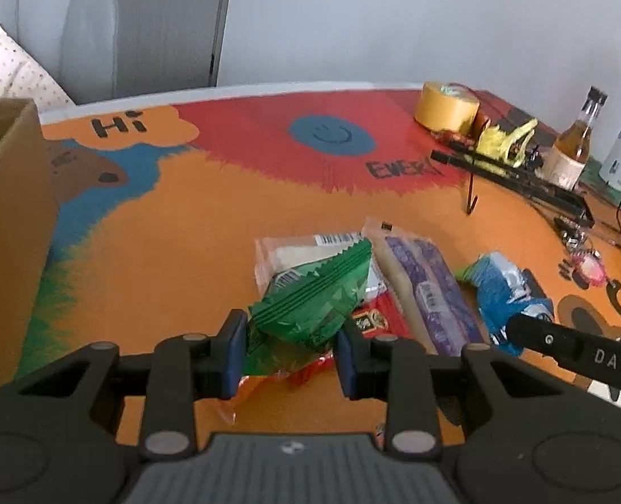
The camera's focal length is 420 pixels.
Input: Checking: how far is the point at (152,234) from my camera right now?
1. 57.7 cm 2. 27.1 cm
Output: 2. 27.1 cm
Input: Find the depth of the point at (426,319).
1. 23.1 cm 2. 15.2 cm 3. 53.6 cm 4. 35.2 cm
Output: 1. 23.1 cm
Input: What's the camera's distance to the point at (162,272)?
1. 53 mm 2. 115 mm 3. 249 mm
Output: 3. 249 mm
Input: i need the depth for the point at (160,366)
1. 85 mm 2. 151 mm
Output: 1. 85 mm
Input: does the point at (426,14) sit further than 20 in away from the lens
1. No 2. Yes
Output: 2. Yes
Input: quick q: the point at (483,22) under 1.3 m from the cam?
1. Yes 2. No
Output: 1. Yes
